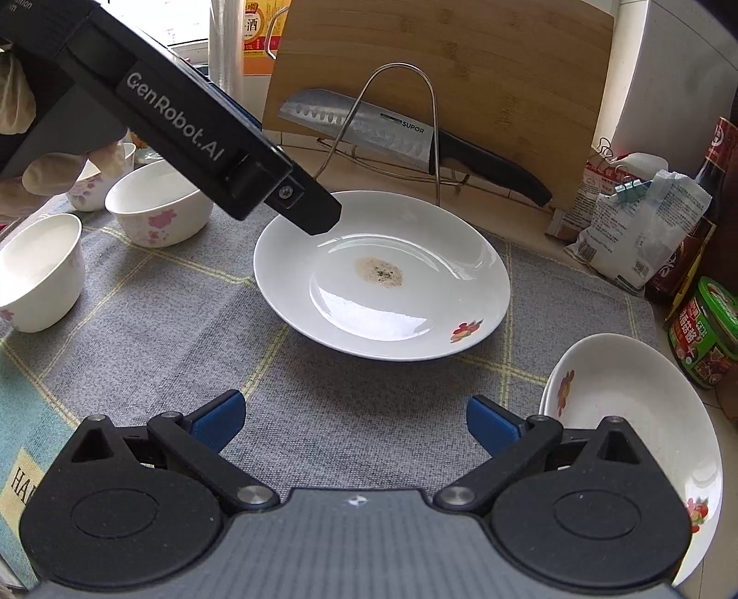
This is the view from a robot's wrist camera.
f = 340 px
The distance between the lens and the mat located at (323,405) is 0.190 m.
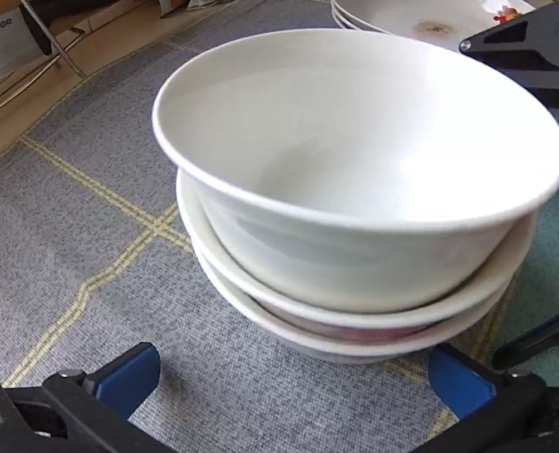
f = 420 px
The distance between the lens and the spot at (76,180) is 0.231 m.
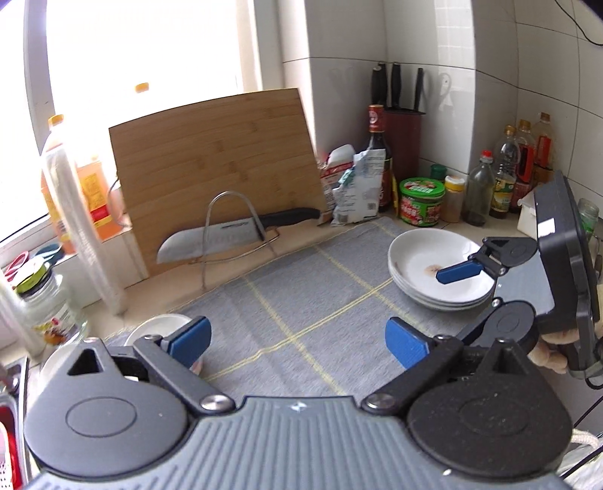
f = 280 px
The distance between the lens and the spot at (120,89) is 0.428 m.
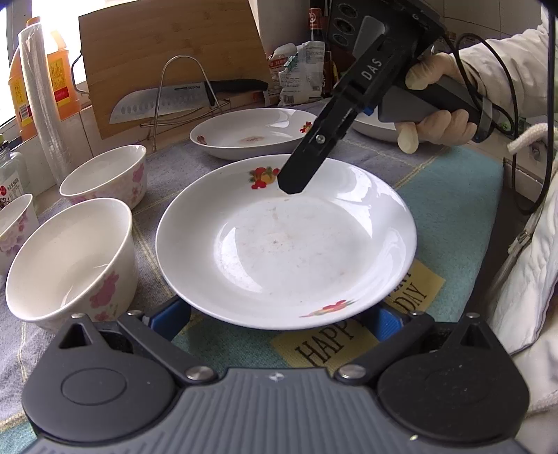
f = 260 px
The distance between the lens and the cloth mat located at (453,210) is 0.224 m.
